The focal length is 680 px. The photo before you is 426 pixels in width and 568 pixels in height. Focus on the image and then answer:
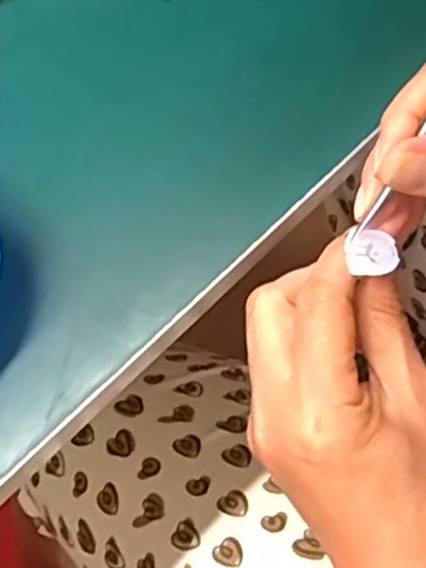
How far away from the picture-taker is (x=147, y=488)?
0.48 metres

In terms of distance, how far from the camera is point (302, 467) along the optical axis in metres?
0.24

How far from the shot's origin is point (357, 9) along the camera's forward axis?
309mm

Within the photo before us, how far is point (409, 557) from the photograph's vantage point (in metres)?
0.24

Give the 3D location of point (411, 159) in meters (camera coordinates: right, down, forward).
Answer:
(0.065, -0.041, 0.218)

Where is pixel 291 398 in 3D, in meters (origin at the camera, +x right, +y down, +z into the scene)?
(0.027, 0.036, 0.246)

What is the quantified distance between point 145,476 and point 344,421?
0.907ft

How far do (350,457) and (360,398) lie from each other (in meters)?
0.02

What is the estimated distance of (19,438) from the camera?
26.5 centimetres

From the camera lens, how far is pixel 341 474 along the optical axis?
0.24 metres

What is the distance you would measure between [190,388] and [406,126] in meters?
0.34

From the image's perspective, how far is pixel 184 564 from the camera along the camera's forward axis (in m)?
0.46

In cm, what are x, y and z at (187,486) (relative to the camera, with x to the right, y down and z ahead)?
(-1.6, 12.2, 47.7)

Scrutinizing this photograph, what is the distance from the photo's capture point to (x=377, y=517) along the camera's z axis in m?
0.24

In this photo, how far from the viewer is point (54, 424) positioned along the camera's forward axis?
265 millimetres
